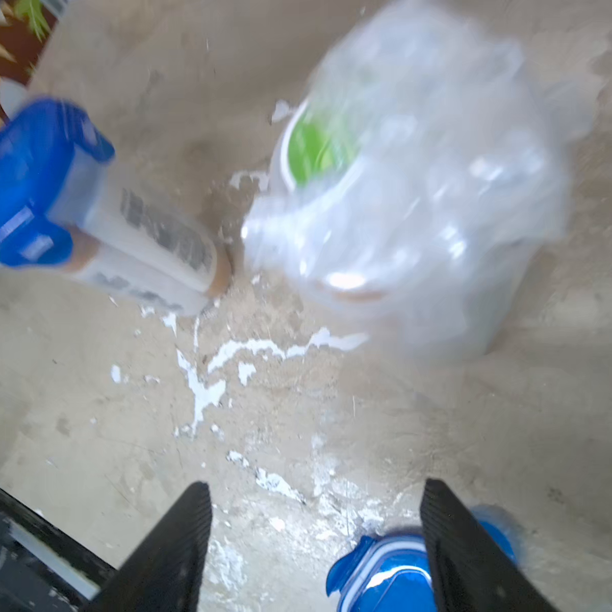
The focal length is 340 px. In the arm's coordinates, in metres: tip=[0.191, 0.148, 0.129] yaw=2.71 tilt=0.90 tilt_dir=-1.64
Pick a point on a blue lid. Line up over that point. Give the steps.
Blue lid: at (17, 171)
Going straight down, the gripper lands at: (400, 470)
Error right in the picture ≈ -0.151 m
Error up in the picture ≈ 0.133 m
Picture right, in the arm's axes = (cos(yaw), sin(yaw)) = (cos(2.71), sin(2.71)) = (-0.908, 0.418)
Picture up, in the arm's axes = (-sin(yaw), cos(yaw)) = (-0.418, -0.908)
Move = error right × picture right + error up × picture up = -0.151 × (-0.908, 0.418) + 0.133 × (-0.418, -0.908) = (0.082, -0.184) m
New position = tip + move = (0.191, 0.148) + (0.082, -0.184) = (0.273, -0.036) m
Distance to move = √(0.082² + (-0.184)²) = 0.201 m
Lined up to begin with (within 0.02 m)? 0.201 ≥ 0.02, so no
